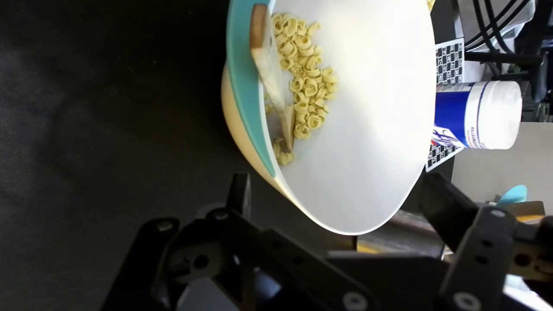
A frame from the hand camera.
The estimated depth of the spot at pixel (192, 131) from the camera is 0.348 meters.
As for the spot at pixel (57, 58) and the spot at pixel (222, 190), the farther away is the spot at pixel (222, 190).
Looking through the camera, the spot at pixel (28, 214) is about 0.258 meters away.
